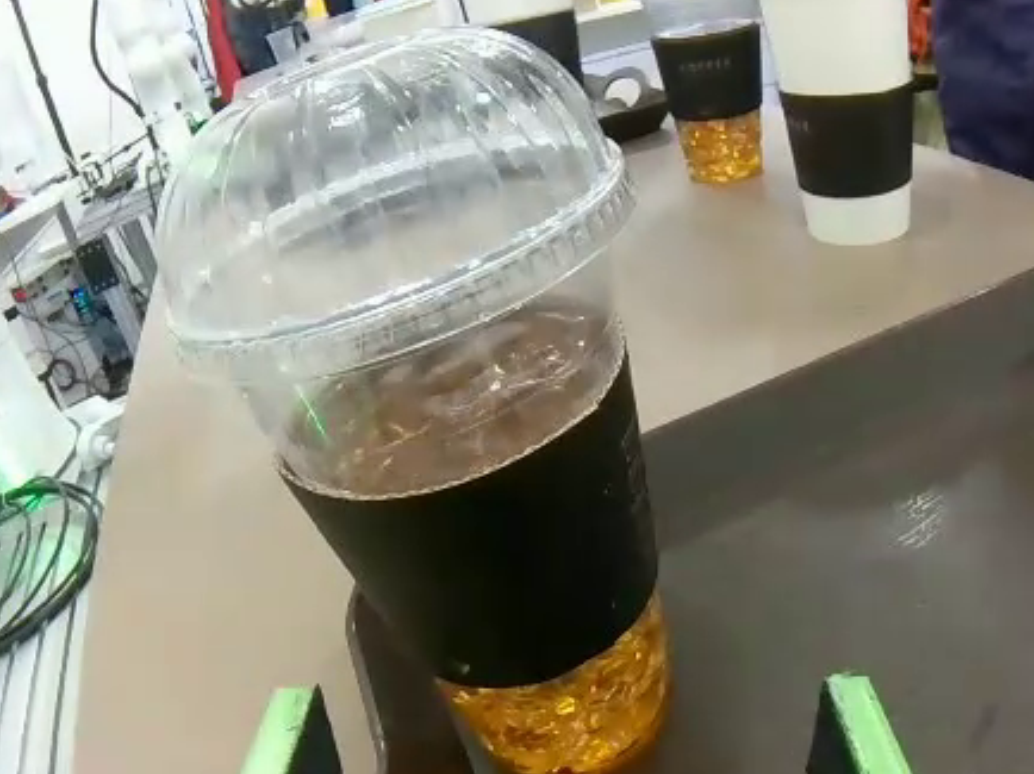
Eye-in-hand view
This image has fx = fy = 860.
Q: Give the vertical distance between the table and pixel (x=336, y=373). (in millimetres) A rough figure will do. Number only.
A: 142
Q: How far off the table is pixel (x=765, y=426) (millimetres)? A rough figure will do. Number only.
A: 19
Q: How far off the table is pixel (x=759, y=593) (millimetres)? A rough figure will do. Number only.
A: 0
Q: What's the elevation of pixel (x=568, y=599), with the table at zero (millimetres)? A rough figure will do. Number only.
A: 76
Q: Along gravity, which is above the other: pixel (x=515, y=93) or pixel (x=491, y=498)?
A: pixel (x=515, y=93)
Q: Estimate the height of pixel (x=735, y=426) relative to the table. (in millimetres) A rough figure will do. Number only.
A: 23
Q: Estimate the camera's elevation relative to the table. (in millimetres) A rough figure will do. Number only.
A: 194
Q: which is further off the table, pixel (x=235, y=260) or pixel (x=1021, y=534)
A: pixel (x=235, y=260)
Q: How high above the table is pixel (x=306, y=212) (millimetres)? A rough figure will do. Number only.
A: 165
